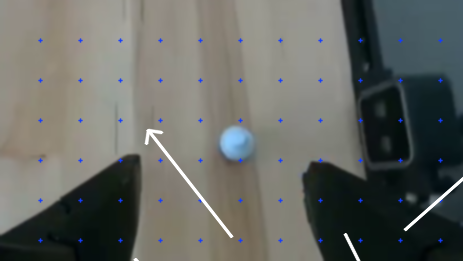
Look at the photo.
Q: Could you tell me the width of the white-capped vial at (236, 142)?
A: Approximately 1.9 cm.
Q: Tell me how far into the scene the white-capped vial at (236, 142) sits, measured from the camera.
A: Estimated at 18.9 cm.
